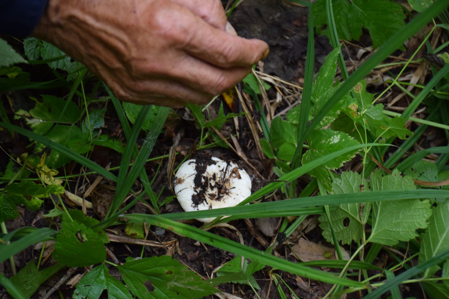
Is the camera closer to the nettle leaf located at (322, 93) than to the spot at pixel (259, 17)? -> yep
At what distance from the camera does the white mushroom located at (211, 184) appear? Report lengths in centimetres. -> 36 centimetres
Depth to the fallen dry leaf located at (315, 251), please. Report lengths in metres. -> 0.36 metres
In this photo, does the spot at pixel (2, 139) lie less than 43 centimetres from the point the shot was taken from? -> yep
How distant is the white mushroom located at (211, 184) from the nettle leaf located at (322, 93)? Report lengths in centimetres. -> 13 centimetres
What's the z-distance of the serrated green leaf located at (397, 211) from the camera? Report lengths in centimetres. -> 32 centimetres
